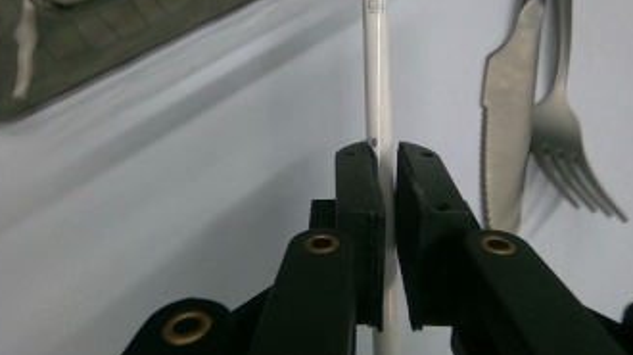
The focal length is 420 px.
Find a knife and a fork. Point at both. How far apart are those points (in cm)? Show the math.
Knife: at (509, 104), depth ≈ 16.9 cm
Fork: at (564, 114), depth ≈ 17.2 cm
Gap in the image plane ≈ 2.5 cm
Depth gap = 17.2 - 16.9 = 0.3 cm
Distance = √(gap in the image plane² + depth gap²) = √(2.5² + 0.3²) = 2.5 cm
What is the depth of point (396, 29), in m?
0.179
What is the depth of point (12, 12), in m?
0.108
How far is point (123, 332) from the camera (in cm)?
11.9
